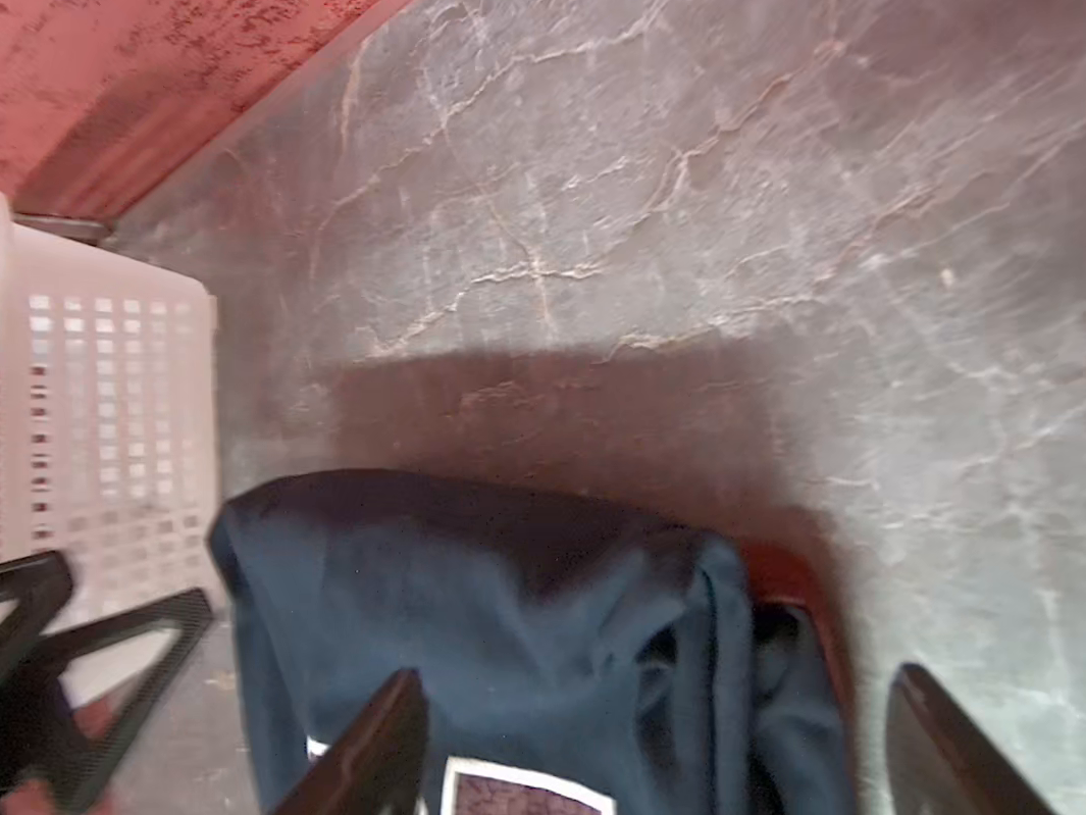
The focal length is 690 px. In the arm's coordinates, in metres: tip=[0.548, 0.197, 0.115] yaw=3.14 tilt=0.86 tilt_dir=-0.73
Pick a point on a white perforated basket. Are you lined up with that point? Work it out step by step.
White perforated basket: pixel (70, 379)
Spot straight below the gripper: (894, 562)
Error right in the picture ≈ -0.386 m
Error up in the picture ≈ 0.039 m
Picture right, in the arm's axes = (cos(yaw), sin(yaw)) = (cos(3.14), sin(3.14)) = (-1.000, 0.002)
Picture up, in the arm's axes = (-sin(yaw), cos(yaw)) = (-0.002, -1.000)
Move = error right · picture right + error up · picture up = -0.386 · (-1.000, 0.002) + 0.039 · (-0.002, -1.000) = (0.386, -0.040) m
Target = tip + move = (0.548, 0.197) + (0.386, -0.040) = (0.934, 0.157) m
Length of the move = √(0.386² + (-0.040)²) = 0.388 m
Lined up (within 0.02 m)? 0.388 ≥ 0.02, so no
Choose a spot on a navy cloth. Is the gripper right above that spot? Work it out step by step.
Navy cloth: pixel (527, 634)
Spot straight below the gripper: (894, 562)
Error right in the picture ≈ -0.081 m
Error up in the picture ≈ -0.022 m
Picture right, in the arm's axes = (cos(yaw), sin(yaw)) = (cos(3.14), sin(3.14)) = (-1.000, 0.002)
Picture up, in the arm's axes = (-sin(yaw), cos(yaw)) = (-0.002, -1.000)
Move = error right · picture right + error up · picture up = -0.081 · (-1.000, 0.002) + (-0.022) · (-0.002, -1.000) = (0.081, 0.022) m
Target = tip + move = (0.548, 0.197) + (0.081, 0.022) = (0.629, 0.219) m
Length of the move = √(0.081² + 0.022²) = 0.084 m
Lined up (within 0.02 m)? 0.084 ≥ 0.02, so no
